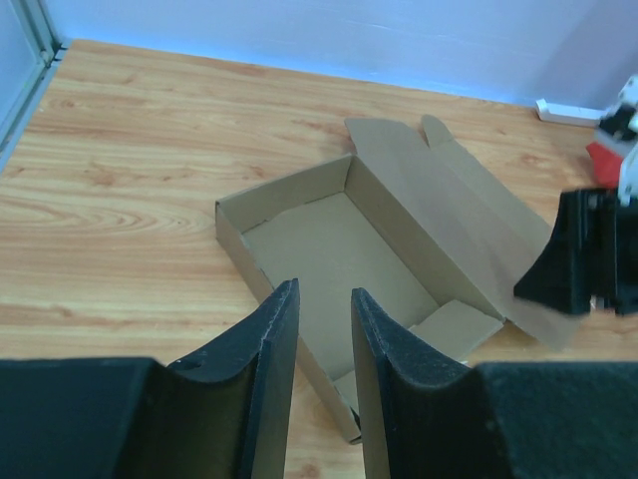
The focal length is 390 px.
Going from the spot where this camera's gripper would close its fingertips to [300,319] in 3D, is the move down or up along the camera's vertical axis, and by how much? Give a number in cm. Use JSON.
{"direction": "down", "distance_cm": 6.3}

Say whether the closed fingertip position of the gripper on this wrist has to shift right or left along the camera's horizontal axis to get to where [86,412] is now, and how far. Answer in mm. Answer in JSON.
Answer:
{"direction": "left", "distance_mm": 19}

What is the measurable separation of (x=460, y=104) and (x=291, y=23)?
1.066ft

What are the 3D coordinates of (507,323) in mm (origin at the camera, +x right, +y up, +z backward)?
(217, -96, -460)

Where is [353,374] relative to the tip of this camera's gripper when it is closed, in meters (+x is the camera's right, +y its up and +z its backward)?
(0.028, -0.108, -0.224)

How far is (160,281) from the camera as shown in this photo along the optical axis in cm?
40.5

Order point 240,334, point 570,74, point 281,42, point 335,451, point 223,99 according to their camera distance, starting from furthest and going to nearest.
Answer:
point 570,74, point 281,42, point 223,99, point 335,451, point 240,334

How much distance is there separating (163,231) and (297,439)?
26.3 cm

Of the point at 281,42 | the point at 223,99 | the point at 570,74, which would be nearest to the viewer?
the point at 223,99

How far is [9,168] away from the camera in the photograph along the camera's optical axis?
1.453ft

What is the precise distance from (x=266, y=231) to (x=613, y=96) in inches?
29.72

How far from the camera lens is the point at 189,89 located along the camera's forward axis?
1.896 feet

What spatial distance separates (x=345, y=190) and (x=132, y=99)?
327 mm

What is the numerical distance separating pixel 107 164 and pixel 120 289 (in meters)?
0.18

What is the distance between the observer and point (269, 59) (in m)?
0.65

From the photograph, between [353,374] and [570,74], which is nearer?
[353,374]

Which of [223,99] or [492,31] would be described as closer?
[223,99]

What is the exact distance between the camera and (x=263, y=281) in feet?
1.23

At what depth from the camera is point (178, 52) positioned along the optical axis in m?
0.63

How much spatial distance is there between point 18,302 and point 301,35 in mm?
535

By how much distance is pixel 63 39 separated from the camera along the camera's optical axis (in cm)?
60.1

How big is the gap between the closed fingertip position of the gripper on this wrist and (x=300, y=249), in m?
0.32

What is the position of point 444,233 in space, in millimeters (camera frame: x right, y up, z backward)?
(140, 12, -458)

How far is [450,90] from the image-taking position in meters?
0.72

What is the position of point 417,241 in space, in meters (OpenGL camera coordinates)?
(0.107, 0.001, -0.454)

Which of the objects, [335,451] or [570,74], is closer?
[335,451]

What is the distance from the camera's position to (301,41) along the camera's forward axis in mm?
634
